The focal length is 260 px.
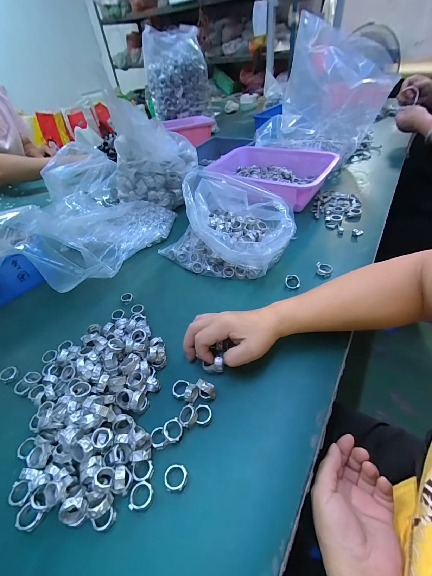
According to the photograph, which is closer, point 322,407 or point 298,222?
point 322,407

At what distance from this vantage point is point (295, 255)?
1.689 ft

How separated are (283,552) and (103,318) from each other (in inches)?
14.41

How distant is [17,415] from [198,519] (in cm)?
26.2

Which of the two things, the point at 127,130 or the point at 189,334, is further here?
the point at 127,130

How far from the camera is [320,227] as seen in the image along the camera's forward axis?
1.868 feet

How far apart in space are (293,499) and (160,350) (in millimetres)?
218

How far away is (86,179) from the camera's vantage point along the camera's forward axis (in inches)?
32.86

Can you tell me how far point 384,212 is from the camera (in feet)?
1.84

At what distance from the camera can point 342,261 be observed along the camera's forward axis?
1.604 feet

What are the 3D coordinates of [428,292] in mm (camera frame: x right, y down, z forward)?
(242, 5, 297)

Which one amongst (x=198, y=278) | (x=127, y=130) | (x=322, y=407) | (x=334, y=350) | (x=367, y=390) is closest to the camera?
(x=322, y=407)

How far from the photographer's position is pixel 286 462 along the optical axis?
26.7 centimetres

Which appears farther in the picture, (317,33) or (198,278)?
(317,33)

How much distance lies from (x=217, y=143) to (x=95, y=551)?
1002 mm

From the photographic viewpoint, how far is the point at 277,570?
0.22 metres

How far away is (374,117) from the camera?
38.22 inches

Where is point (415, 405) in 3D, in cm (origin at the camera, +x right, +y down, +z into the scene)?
(73.8, 43.5, 95.9)

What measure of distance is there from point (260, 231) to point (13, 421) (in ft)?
1.53

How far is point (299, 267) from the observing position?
0.49 metres

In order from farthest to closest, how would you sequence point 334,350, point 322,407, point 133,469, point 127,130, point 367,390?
1. point 367,390
2. point 127,130
3. point 334,350
4. point 322,407
5. point 133,469

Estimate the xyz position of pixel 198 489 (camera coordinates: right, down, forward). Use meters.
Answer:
(-0.017, 0.199, 0.257)

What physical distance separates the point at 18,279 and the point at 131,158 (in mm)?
355
